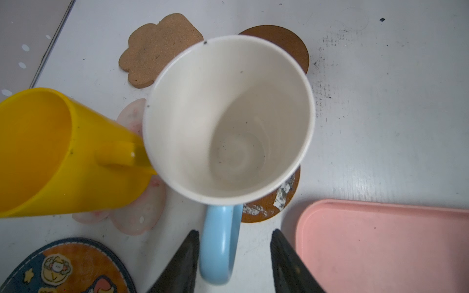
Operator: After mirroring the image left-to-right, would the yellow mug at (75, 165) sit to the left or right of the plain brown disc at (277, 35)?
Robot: Right.
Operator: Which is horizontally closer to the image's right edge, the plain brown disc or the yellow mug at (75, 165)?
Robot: The plain brown disc.
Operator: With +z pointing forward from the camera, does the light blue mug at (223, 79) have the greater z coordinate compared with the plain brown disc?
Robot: No.
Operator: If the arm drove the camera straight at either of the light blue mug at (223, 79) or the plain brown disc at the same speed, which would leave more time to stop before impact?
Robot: The plain brown disc.
